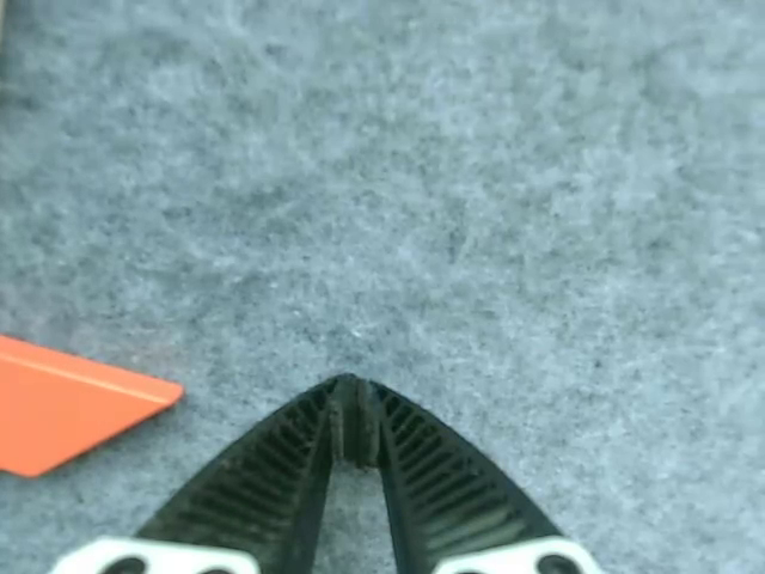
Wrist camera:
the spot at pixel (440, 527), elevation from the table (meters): 0.038
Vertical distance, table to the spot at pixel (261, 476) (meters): 0.029
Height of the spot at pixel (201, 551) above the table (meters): 0.046
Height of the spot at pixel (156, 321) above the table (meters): 0.000
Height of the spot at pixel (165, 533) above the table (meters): 0.041
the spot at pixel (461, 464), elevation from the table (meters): 0.026
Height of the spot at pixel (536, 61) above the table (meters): 0.000
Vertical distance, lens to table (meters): 0.110
